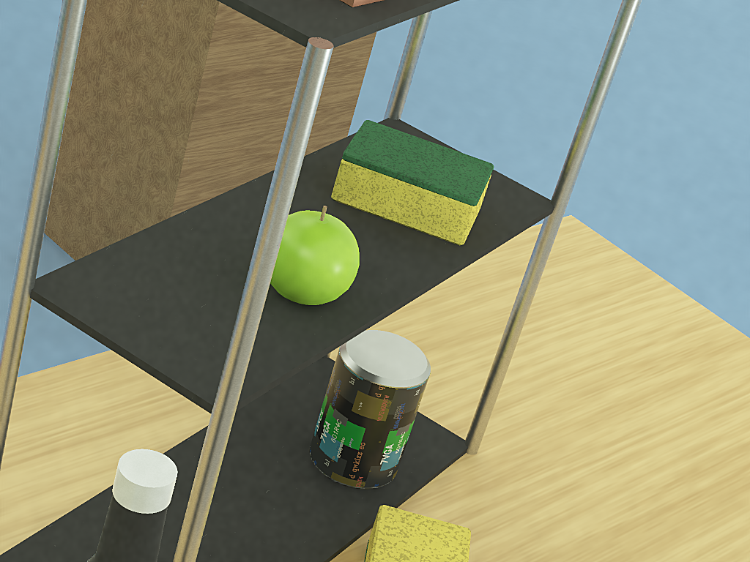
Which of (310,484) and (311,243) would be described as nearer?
(311,243)

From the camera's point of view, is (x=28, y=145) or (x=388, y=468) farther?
(x=28, y=145)

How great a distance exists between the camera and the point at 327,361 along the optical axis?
152.5 centimetres

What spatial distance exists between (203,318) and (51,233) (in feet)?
5.49

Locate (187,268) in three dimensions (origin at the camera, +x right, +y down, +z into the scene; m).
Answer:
(-0.123, -0.008, 1.135)

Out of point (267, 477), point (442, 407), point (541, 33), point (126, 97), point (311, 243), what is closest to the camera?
point (311, 243)

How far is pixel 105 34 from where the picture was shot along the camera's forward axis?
2507 mm

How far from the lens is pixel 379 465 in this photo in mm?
1368

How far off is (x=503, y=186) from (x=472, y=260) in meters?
0.12

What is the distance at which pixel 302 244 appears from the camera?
1099 millimetres

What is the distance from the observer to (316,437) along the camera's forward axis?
4.546ft

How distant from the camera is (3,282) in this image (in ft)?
8.49

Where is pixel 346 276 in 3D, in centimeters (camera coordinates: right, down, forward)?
(-1.8, -0.3, 111.2)

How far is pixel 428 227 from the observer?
49.32 inches

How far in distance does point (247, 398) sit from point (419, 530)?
1.034 feet

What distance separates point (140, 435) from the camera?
1.38 meters

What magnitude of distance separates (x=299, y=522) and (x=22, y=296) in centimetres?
35.4
